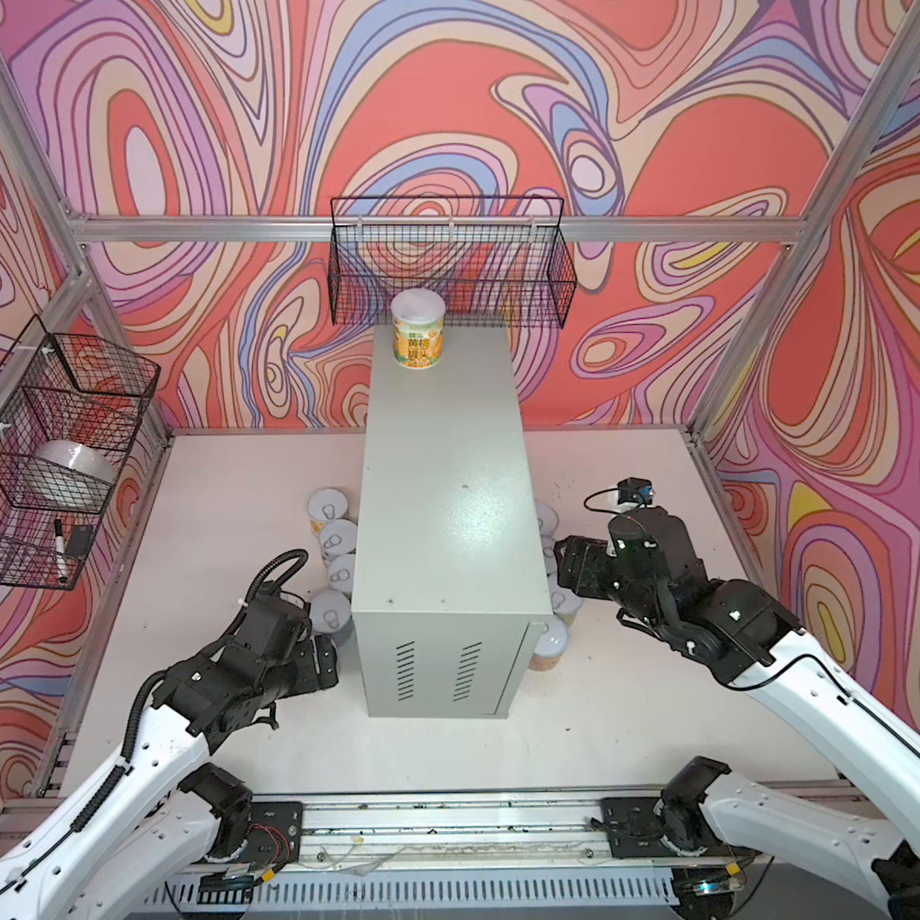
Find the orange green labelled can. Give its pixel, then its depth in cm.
(547, 656), 85.2 cm
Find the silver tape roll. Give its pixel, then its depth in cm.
(70, 473), 71.5 cm
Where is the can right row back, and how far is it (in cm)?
(548, 521), 101.4 cm
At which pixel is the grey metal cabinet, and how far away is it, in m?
(451, 598), 0.588 m
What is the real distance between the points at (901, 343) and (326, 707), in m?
0.961
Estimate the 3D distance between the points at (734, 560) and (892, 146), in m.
0.669
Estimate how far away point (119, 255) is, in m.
0.967
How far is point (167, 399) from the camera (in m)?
1.203
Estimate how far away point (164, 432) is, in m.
1.242
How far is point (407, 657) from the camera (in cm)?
67.6
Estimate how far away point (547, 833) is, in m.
0.765
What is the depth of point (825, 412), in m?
0.905
